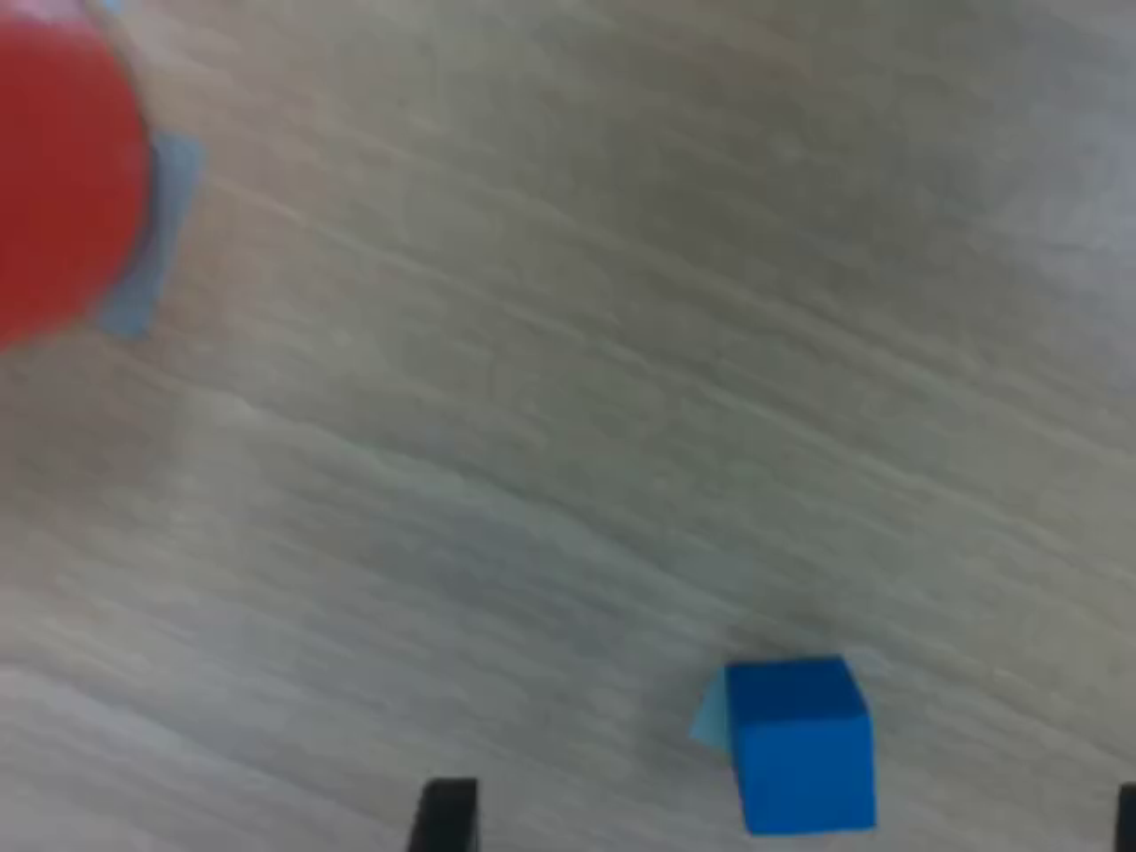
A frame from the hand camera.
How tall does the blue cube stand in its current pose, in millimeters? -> About 25 mm
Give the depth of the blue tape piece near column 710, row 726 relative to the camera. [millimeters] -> About 241 mm
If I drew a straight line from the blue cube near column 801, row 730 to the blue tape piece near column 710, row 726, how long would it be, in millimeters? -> About 31 mm
